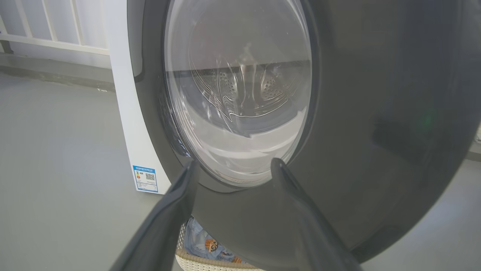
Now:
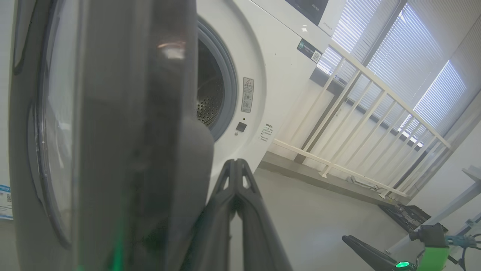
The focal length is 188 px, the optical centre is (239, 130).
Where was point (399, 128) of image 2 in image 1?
out of view
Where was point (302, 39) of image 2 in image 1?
out of view
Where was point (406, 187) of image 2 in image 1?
out of view
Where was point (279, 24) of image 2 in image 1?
out of view
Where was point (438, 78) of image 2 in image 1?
out of view
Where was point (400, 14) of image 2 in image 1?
out of view
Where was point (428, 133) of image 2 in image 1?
out of view
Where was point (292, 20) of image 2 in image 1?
out of view
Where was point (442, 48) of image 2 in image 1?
out of view
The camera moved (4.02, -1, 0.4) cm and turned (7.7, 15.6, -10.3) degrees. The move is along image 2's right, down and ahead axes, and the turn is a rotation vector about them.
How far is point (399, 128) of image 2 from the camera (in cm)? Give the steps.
Match in image 1: out of view, so can't triangulate
Depth by eye ≈ 165.9 cm
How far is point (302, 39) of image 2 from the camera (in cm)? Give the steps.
Match in image 1: out of view, so can't triangulate
Depth by eye ≈ 38.4 cm
